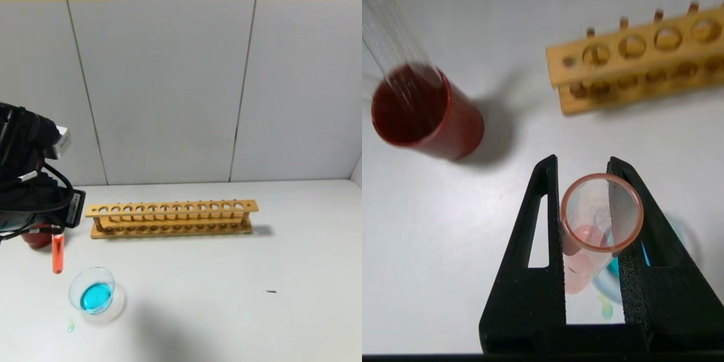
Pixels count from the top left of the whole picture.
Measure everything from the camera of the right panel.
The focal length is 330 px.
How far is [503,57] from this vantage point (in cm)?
39.1

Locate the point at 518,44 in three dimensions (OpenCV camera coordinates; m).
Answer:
(-0.029, -0.163, 0.389)

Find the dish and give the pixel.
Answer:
(687, 241)

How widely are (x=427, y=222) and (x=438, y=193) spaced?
0.035 meters

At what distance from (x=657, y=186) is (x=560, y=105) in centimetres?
13.9

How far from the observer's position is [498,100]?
1.262 ft

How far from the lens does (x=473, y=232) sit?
36.8 centimetres

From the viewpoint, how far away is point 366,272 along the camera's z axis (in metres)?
0.392

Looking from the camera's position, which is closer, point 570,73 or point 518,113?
point 570,73

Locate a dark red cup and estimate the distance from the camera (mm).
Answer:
(426, 113), 352 mm

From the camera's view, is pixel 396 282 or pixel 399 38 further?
pixel 399 38

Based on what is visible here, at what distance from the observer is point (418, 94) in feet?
1.093

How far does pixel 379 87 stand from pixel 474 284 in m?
0.222

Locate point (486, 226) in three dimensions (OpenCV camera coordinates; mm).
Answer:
(-63, 51, 366)

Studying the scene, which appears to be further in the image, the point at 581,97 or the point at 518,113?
the point at 518,113

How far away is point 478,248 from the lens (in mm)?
364

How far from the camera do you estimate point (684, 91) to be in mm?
335

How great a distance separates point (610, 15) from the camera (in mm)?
366

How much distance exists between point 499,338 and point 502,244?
11.60 inches
